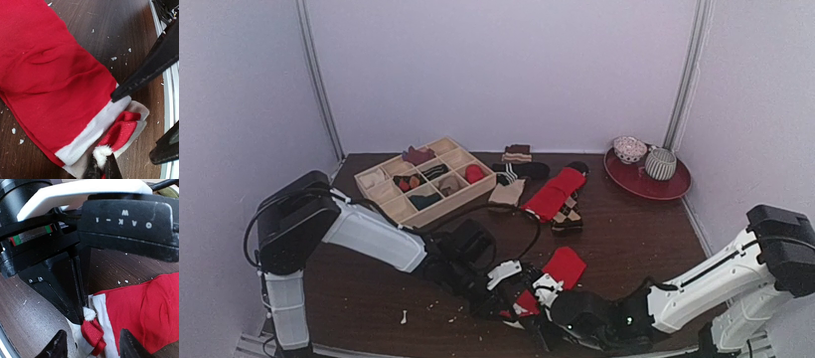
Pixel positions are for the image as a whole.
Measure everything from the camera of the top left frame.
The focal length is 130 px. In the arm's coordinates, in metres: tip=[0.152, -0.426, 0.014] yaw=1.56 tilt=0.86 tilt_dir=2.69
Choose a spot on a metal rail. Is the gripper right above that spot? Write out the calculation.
Metal rail: pixel (174, 93)
Where the gripper would land: (98, 156)
Gap right in the picture ≈ 0.133 m
Gap up in the picture ≈ 0.077 m
Picture right, in the arm's axes = (cos(yaw), sin(yaw)) = (cos(1.56), sin(1.56)) = (0.011, 1.000)
Picture up, in the arm's axes = (-sin(yaw), cos(yaw)) = (-1.000, 0.011)
Move = gap right * picture right + gap up * picture up = 0.133 * (0.011, 1.000) + 0.077 * (-1.000, 0.011) = (-0.076, 0.134) m
New position = tip + move = (0.152, -0.426) + (-0.076, 0.134) = (0.076, -0.292) m
Distance to move = sqrt((-0.076)^2 + 0.134^2) = 0.154 m
Lined up (within 0.02 m)? 0.154 >= 0.02, so no
